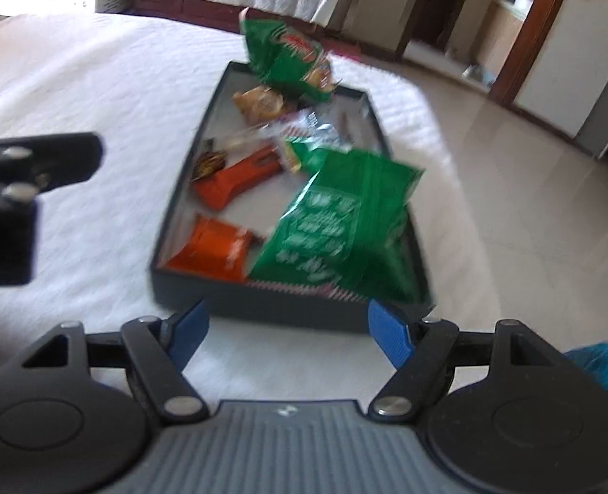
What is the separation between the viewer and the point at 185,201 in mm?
258

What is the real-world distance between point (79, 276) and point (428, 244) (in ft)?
0.92

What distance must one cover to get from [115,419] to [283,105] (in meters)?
0.32

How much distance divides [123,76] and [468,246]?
1.475 ft

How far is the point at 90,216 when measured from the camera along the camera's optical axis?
0.24 m

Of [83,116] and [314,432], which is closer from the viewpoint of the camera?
[314,432]

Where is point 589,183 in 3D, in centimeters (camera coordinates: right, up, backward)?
(212.5, 40.5, -197.6)

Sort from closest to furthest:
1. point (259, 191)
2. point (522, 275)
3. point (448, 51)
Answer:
1. point (259, 191)
2. point (522, 275)
3. point (448, 51)

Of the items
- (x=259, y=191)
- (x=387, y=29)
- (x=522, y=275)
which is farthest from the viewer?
(x=387, y=29)

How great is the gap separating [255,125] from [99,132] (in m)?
0.16

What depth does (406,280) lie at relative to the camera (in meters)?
0.21

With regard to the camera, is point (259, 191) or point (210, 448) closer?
point (210, 448)

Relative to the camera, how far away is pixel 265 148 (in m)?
0.31

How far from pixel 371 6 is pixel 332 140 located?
218.7 centimetres

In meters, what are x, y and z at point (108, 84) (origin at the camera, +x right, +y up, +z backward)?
(-0.239, 0.194, -0.355)

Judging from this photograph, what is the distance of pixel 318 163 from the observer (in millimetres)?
223

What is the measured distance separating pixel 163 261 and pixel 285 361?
0.10 m

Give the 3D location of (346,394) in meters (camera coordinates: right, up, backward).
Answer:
(0.026, -0.089, -0.202)

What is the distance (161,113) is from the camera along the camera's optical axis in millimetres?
342

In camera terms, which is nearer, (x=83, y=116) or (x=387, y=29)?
(x=83, y=116)

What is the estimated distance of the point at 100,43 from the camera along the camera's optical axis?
427 millimetres

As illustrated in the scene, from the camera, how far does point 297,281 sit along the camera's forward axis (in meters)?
0.21

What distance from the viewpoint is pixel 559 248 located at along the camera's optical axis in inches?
50.04
